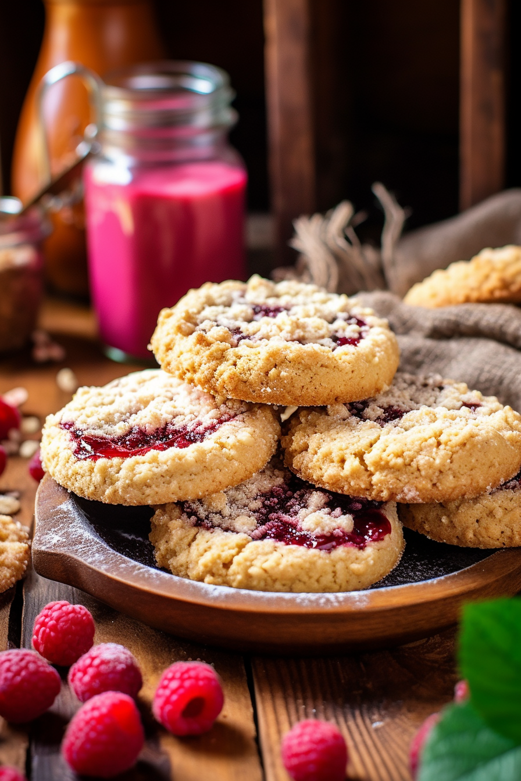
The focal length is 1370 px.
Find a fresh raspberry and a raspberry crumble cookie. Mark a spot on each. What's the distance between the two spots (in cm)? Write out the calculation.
Fresh raspberry: at (106, 672), depth ≈ 39.2 cm
Raspberry crumble cookie: at (279, 537), depth ≈ 41.8 cm
Offset in the image plane ≈ 6.2 cm
Depth offset = 41.8 − 39.2 = 2.6 cm
Straight-line distance = √(offset in the image plane² + depth offset²) = √(6.2² + 2.6²) = 6.7 cm
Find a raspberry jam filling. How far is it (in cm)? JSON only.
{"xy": [295, 501], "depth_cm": 43.3}
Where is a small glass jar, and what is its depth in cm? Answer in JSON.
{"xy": [161, 197], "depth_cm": 60.5}
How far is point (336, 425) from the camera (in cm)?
44.3
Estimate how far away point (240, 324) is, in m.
0.461
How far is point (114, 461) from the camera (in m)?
0.428
